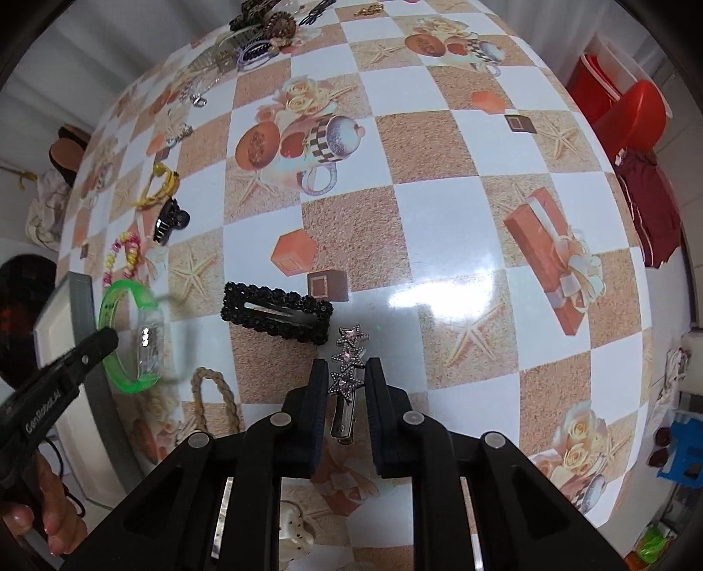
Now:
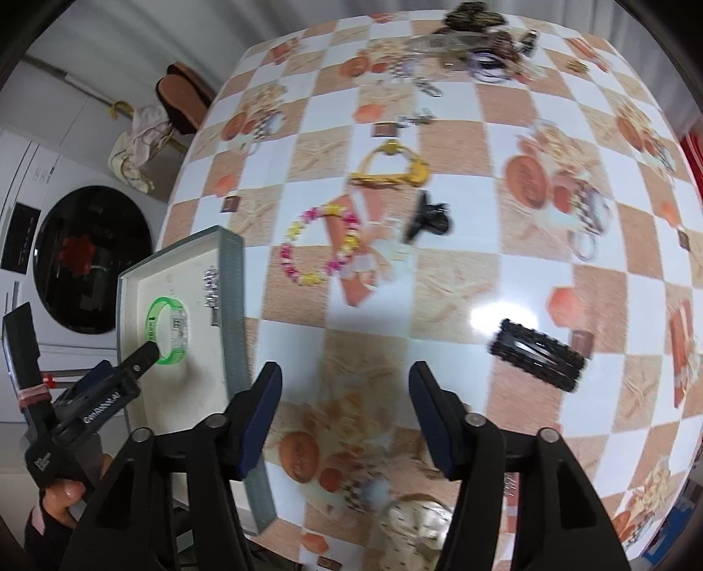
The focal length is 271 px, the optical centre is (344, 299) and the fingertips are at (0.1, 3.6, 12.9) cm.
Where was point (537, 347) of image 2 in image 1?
[264, 303]
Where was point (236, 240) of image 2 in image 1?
[84, 280]
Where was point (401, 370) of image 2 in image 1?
[172, 350]
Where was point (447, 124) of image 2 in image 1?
[202, 128]
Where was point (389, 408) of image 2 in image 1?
[173, 385]
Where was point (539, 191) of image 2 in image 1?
[268, 150]
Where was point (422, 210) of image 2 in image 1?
[161, 216]
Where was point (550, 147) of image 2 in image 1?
[292, 101]
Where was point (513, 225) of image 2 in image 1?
[236, 193]
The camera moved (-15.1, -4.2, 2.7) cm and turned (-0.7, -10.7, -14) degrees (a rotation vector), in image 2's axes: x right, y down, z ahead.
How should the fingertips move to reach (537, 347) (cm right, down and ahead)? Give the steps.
Match in image 1: (264, 303)
Lens distortion: too large to triangulate
Depth: about 15.0 cm
Right of the camera: about 13.3 cm
Down from the camera: about 3.3 cm
From the fingertips = (right, down, depth) - fingertips = (13.3, 3.3, 15.0) - (0.1, 3.6, 12.9) = (13.2, -0.3, 2.1) cm
Between the fingers? no
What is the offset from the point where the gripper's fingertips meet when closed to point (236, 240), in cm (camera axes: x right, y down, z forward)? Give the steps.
Match in image 1: (84, 280)
Lens distortion: too large to triangulate
Depth: about 23.4 cm
Right of the camera: about -10.1 cm
Down from the camera: about -5.5 cm
From the fingertips = (right, down, depth) - fingertips = (-10.1, -5.5, 23.4) - (0.1, 3.6, 12.9) = (-10.2, -9.1, 10.5) cm
Between the fingers? no
